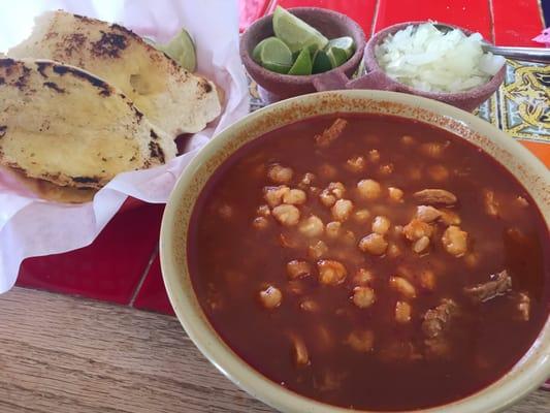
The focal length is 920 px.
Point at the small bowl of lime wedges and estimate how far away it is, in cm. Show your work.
Pixel: (300, 51)
Opposite edges: (243, 62), (363, 37)
Span in the image = √((363 − 243)² + (62 − 37)²) = 123 px
Actual span ≈ 8.4 cm
Depth = focal length × actual span ÷ span in the image = 920 × 8.4 ÷ 123 = 62.8 cm
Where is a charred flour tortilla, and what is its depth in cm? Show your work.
Pixel: (126, 69)
Opposite edges: (37, 24), (217, 115)
Span in the image = √((217 − 37)² + (115 − 24)²) = 202 px
Actual span ≈ 12.9 cm
Depth = focal length × actual span ÷ span in the image = 920 × 12.9 ÷ 202 = 58.8 cm
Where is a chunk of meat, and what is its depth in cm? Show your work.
Pixel: (490, 287)
Opposite edges: (467, 295), (511, 278)
Span in the image = √((511 − 467)² + (295 − 278)²) = 47 px
Actual span ≈ 2.4 cm
Depth = focal length × actual span ÷ span in the image = 920 × 2.4 ÷ 47 = 47.0 cm
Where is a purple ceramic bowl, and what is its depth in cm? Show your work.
Pixel: (395, 86)
Opposite edges: (364, 61), (490, 94)
Span in the image = √((490 − 364)² + (94 − 61)²) = 130 px
Actual span ≈ 8.3 cm
Depth = focal length × actual span ÷ span in the image = 920 × 8.3 ÷ 130 = 58.7 cm
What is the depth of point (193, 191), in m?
0.503
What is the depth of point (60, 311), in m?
0.529
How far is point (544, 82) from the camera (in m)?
0.660
